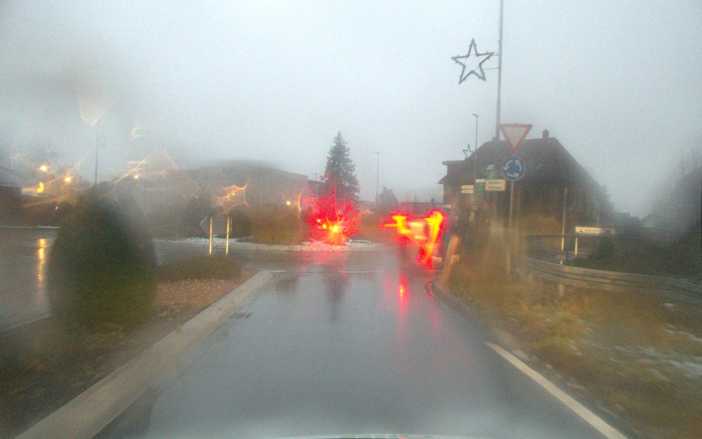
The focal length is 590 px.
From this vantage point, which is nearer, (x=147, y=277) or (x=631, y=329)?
(x=147, y=277)

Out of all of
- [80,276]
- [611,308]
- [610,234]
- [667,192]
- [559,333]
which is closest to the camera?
[80,276]

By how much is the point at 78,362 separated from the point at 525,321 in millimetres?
5928

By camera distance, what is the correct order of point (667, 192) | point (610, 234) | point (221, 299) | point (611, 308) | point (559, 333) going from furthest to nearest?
point (667, 192)
point (610, 234)
point (221, 299)
point (611, 308)
point (559, 333)

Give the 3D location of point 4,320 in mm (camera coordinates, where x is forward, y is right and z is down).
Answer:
(5923, -3529, 1000)

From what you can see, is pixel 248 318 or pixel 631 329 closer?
pixel 631 329

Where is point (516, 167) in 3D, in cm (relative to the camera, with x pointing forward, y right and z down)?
(1481, 400, -115)

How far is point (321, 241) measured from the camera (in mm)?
25196

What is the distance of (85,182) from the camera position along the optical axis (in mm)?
7000

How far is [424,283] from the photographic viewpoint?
2092 cm

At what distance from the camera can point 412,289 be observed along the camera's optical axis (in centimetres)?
2119

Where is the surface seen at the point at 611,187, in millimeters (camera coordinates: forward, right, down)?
(29662, 12778, -1358)

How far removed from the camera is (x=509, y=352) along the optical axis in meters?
6.98

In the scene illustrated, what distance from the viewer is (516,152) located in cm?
1477

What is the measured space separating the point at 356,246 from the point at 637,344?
18.0m

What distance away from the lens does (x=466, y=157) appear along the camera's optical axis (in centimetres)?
1515

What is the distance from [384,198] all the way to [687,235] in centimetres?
5000

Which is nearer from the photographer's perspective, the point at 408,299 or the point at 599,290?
the point at 599,290

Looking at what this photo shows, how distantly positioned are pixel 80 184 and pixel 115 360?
236 cm

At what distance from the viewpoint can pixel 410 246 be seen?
69.6 feet

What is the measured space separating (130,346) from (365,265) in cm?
2442

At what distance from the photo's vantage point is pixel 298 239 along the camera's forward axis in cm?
2508

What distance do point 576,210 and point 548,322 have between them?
23.9 meters
